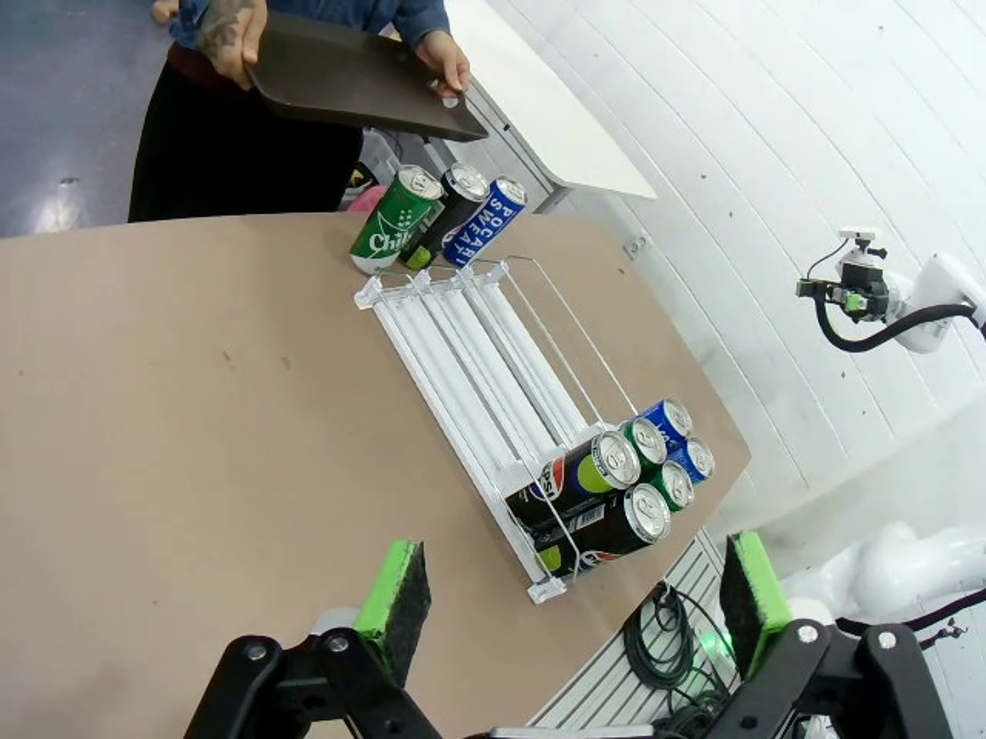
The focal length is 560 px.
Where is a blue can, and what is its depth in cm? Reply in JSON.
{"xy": [509, 196], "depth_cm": 66.4}
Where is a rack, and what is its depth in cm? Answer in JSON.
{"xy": [501, 404], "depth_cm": 64.1}
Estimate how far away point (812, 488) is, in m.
1.806
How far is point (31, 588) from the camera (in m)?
0.266
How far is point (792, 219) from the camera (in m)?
1.687
